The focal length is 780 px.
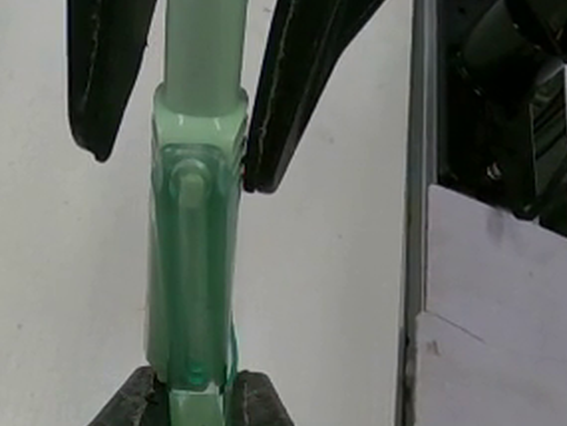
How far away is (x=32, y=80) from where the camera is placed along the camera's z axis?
1.369 feet

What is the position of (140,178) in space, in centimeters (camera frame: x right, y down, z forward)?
(-7.6, -1.8, 41.5)

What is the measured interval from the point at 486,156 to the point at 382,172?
8.2 centimetres

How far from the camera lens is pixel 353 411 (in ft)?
1.308

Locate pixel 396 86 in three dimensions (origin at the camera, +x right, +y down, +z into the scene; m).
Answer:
(0.074, -0.082, 0.533)

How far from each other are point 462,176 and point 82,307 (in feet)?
0.863

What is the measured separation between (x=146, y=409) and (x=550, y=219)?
0.464 metres

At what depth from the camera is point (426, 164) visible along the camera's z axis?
50.5 centimetres

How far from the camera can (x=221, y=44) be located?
4.06 inches

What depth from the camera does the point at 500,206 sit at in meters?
0.517

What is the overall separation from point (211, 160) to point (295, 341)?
12.18 inches

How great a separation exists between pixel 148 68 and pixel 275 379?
19.5 centimetres

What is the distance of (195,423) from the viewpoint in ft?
0.430

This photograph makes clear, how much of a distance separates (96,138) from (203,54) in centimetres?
2.7

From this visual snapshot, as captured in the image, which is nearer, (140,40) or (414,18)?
(140,40)

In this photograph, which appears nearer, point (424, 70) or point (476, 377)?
point (476, 377)

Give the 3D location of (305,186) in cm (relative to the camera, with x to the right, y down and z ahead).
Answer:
(1.2, -1.5, 46.0)

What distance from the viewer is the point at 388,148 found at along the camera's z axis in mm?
502

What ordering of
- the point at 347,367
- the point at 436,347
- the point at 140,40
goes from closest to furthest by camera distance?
1. the point at 140,40
2. the point at 347,367
3. the point at 436,347

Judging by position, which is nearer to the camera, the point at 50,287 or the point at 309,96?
the point at 309,96

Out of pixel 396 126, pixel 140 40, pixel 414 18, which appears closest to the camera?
pixel 140 40

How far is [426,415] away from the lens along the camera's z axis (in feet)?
1.354

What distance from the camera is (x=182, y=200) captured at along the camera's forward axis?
0.348 feet
